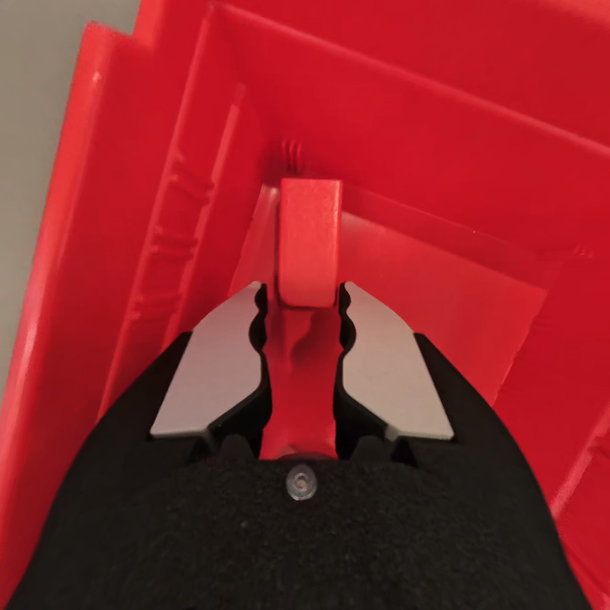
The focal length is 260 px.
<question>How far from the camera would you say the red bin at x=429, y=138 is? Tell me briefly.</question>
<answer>Its depth is about 93 millimetres.</answer>
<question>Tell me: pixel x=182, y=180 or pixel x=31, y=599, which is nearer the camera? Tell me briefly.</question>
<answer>Pixel x=31, y=599 is the nearer one.</answer>
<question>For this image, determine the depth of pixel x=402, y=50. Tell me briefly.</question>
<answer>Close to 66 millimetres.</answer>
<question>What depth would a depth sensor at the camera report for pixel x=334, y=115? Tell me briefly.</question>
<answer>The camera is 95 millimetres from pixel x=334, y=115.</answer>
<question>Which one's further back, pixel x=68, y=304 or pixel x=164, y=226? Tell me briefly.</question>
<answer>I'd go with pixel x=164, y=226.</answer>
